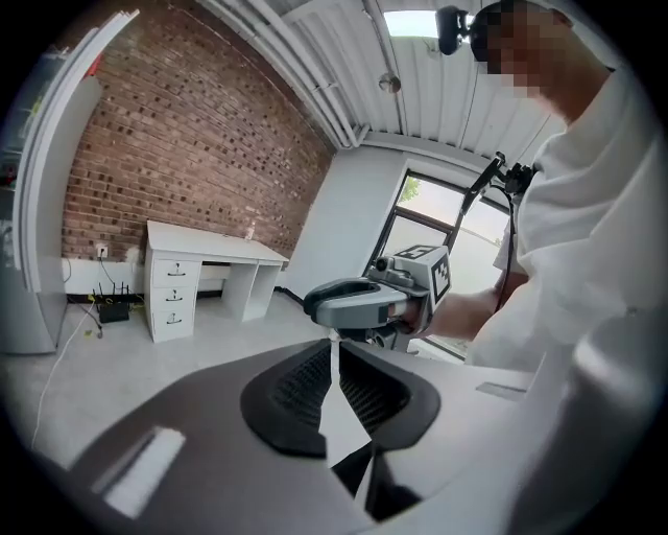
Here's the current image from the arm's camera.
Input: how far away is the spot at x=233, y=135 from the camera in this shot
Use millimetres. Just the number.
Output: 1070
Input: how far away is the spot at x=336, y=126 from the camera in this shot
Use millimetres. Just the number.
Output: 1687
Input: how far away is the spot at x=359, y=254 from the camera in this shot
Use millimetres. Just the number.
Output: 2129
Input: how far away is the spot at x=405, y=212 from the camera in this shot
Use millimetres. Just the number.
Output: 2182
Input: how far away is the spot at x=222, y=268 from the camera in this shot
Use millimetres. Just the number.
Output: 1489
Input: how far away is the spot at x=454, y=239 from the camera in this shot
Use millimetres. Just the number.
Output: 1828
